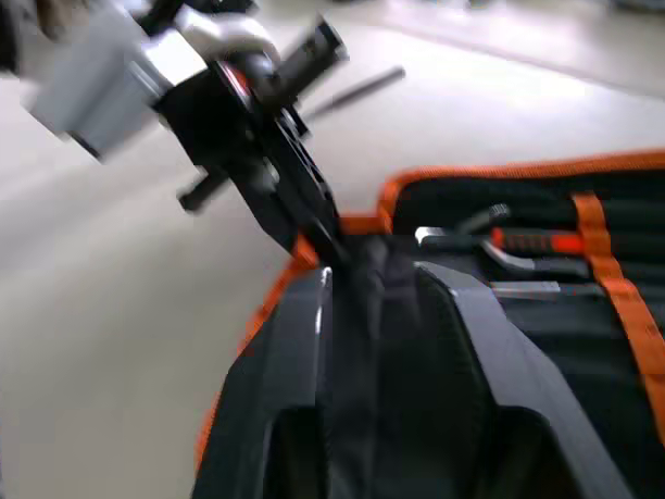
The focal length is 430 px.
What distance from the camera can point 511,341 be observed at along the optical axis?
0.066m

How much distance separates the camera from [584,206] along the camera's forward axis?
193 millimetres

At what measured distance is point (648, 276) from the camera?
17.0 cm

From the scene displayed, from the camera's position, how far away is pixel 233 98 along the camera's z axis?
153mm

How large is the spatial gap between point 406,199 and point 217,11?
129mm

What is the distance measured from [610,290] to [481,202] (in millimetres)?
69

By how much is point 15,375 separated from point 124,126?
0.115 metres

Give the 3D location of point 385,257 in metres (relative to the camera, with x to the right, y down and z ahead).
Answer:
(0.024, 0.003, 0.196)

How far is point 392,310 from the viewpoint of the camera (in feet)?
0.559

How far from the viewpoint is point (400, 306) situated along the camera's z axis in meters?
0.172

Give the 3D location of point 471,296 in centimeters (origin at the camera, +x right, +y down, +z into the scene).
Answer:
(2.4, 0.8, 7.5)

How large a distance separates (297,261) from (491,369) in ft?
0.421

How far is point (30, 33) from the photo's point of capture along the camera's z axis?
18.3 cm

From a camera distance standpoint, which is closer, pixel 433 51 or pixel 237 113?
pixel 237 113

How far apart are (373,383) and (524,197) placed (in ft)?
0.392

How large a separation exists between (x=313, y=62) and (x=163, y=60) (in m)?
0.059

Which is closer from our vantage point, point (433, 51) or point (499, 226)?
point (499, 226)

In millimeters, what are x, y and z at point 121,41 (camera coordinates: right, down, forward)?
(-62, -60, 122)

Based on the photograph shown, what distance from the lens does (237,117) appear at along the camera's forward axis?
157mm

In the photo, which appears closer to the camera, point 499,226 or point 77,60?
point 77,60

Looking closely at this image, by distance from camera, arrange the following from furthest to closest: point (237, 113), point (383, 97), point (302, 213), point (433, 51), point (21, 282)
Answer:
point (433, 51), point (383, 97), point (21, 282), point (302, 213), point (237, 113)

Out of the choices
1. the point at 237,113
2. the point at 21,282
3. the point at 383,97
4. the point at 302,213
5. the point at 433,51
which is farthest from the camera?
the point at 433,51

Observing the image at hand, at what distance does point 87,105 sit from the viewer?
0.130 metres
